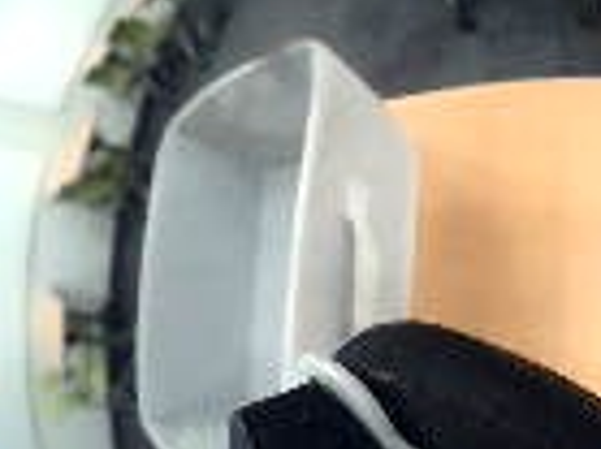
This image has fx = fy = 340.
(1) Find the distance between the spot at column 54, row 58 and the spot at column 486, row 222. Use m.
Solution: Roughly 3.09 m in a straight line.
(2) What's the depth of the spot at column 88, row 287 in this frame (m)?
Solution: I'd estimate 2.31 m.
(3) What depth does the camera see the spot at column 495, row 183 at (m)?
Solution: Depth: 0.29 m.
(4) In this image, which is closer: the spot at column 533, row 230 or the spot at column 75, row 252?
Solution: Should be the spot at column 533, row 230.
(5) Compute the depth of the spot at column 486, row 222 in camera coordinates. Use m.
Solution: Maybe 0.29 m.
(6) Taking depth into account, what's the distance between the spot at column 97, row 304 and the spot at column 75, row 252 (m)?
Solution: Close to 0.43 m.
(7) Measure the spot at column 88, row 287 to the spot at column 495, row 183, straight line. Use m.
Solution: Somewhere around 2.76 m.
